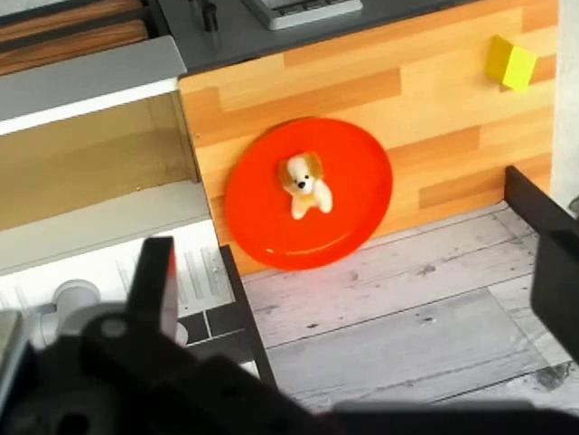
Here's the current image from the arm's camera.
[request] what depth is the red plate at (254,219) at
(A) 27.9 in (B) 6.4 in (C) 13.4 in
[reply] (A) 27.9 in
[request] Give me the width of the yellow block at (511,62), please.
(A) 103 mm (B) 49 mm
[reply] (B) 49 mm
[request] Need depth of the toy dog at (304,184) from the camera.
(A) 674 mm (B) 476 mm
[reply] (A) 674 mm
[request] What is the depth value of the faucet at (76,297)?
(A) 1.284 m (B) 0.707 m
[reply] (B) 0.707 m
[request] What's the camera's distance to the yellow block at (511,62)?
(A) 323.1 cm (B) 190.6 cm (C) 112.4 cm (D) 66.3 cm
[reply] (D) 66.3 cm
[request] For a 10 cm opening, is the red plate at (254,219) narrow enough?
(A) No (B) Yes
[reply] (A) No
